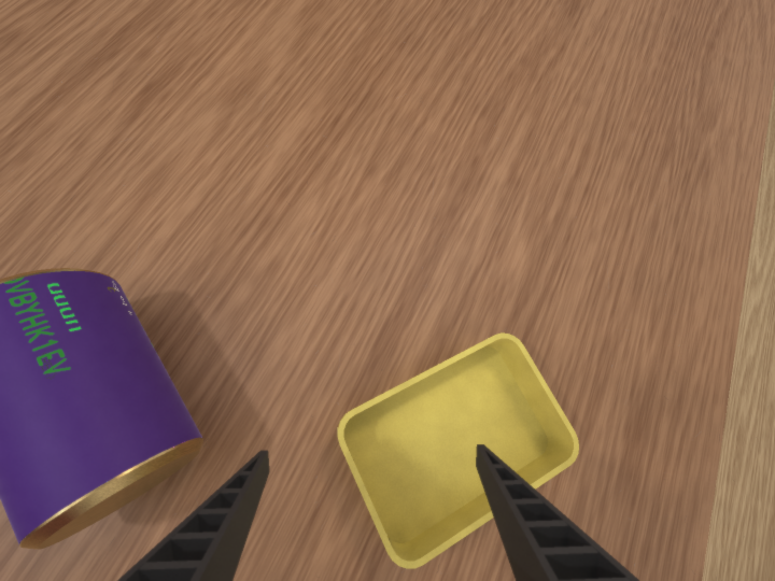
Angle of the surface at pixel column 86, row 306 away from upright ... 40 deg
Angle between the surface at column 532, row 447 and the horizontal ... 0 deg
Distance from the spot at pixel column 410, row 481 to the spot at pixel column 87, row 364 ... 18 centimeters
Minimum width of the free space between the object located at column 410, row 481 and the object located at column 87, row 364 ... 7 centimeters
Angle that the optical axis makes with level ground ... 70 deg
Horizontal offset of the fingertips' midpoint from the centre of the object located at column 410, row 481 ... 6 centimeters
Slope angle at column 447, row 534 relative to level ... 89 deg
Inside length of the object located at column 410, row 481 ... 12 centimeters
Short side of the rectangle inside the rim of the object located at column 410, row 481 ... 8 centimeters
